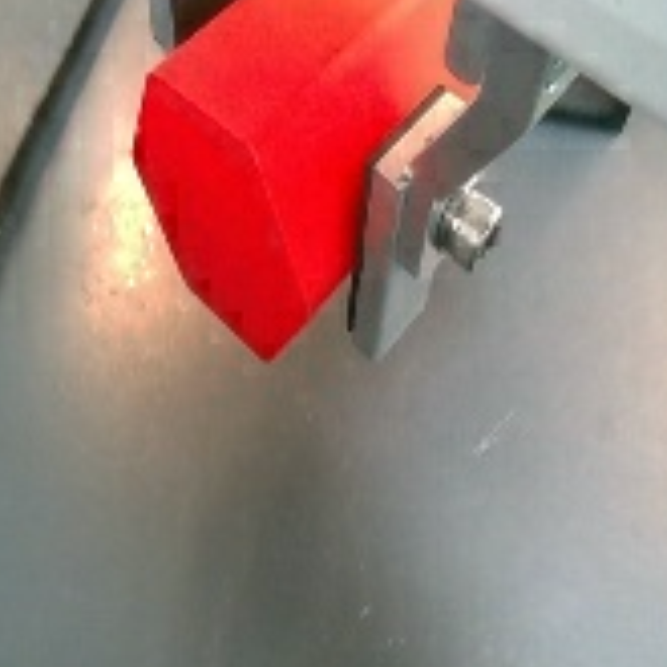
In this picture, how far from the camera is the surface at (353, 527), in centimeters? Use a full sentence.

Seen from the camera, the surface at (353, 527) lies at a depth of 17.6 cm.

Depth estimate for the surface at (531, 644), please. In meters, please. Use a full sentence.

From the viewpoint of this photo, the surface at (531, 644) is 0.165 m away.

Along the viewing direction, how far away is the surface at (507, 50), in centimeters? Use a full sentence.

The depth of the surface at (507, 50) is 10.1 cm.

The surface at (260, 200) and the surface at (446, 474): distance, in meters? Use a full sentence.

In the real scene, the surface at (260, 200) and the surface at (446, 474) are separated by 0.093 m, point to point.

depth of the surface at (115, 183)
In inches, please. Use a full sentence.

From where the picture was taken, the surface at (115, 183) is about 9.1 in away.

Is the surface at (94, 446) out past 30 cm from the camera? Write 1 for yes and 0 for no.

0

